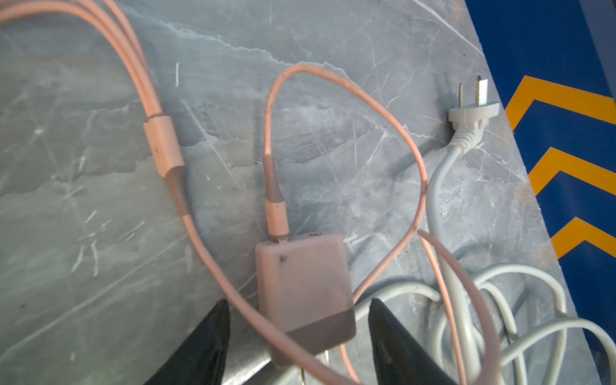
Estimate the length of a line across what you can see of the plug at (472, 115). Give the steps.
True size ~ 5.1 cm
Edge pixels: (459, 147), (487, 79)
Size in pixels = sqrt((487 - 459)**2 + (147 - 79)**2) = 74 px
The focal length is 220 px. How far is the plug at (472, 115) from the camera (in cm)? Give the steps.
Distance = focal length * true size / size in pixels = 220 * 5.1 / 74 = 15.2 cm
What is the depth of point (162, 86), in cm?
10.4
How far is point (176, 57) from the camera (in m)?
0.108
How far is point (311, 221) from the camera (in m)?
0.126
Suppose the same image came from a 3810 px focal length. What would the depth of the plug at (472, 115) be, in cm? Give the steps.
Distance = focal length * true size / size in pixels = 3810 * 5.1 / 74 = 262.6 cm
